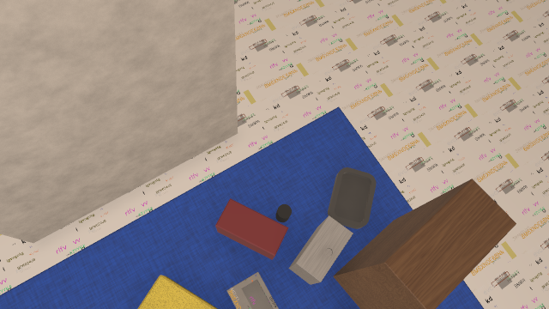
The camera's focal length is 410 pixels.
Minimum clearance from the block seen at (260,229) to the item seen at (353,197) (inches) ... 2.5in
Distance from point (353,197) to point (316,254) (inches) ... 5.0in
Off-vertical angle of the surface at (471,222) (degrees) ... 90 deg
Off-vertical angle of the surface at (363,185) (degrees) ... 90 deg
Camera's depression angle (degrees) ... 70 deg
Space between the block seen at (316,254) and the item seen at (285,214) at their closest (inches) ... 1.5in
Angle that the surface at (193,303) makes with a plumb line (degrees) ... 89 deg
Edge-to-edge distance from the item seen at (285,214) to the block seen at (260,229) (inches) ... 0.5in
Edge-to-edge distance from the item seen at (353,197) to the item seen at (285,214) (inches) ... 2.1in
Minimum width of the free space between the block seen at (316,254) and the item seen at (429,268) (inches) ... 0.7in
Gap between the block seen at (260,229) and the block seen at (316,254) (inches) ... 0.9in
